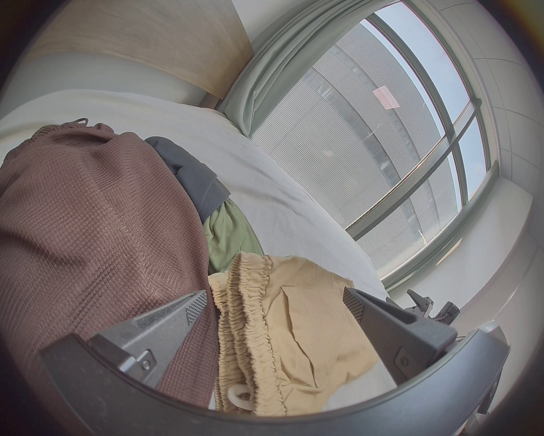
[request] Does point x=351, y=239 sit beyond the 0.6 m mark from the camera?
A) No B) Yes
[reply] B
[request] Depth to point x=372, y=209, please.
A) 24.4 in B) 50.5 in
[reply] B
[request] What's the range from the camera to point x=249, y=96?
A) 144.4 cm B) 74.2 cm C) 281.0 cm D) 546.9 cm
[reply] B
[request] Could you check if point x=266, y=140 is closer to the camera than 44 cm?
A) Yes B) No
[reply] B
